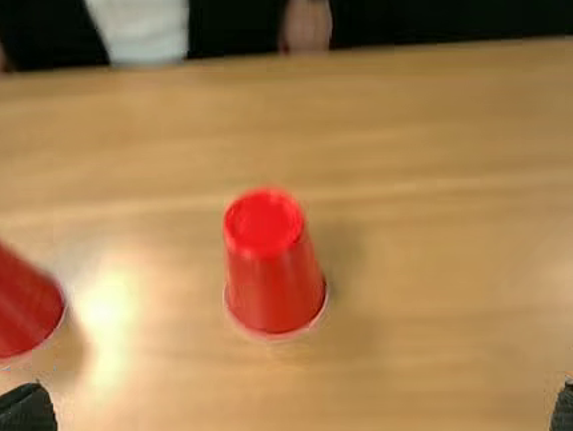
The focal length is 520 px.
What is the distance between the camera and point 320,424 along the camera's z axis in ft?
1.358

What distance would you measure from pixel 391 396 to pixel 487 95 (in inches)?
15.16

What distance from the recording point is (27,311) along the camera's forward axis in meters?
0.448

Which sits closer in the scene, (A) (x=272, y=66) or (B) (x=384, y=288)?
(B) (x=384, y=288)

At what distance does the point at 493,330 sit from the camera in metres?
0.449

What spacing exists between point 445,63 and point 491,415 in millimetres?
433

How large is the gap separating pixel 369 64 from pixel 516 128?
0.648 ft

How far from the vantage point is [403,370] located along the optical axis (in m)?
0.435

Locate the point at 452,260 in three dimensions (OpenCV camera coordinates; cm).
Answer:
(15.9, 4.4, 49.2)

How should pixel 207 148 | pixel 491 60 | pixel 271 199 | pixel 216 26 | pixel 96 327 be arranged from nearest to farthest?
pixel 271 199
pixel 96 327
pixel 207 148
pixel 491 60
pixel 216 26

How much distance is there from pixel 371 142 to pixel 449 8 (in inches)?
18.94

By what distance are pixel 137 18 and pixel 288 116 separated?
24.7 cm

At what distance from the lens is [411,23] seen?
0.929 metres

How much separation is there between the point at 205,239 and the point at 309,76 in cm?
26.2

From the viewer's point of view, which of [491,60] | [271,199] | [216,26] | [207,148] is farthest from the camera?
[216,26]

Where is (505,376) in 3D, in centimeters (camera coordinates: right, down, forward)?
(18.4, 13.5, 42.5)

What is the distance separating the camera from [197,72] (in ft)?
2.208

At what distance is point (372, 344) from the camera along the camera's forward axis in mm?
449

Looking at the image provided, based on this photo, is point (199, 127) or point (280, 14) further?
point (280, 14)

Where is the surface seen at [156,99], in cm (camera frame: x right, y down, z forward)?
(-16.1, -14.4, 64.9)

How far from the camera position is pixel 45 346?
0.470 metres

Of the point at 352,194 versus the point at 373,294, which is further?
the point at 352,194

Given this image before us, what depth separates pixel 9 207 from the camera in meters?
0.566
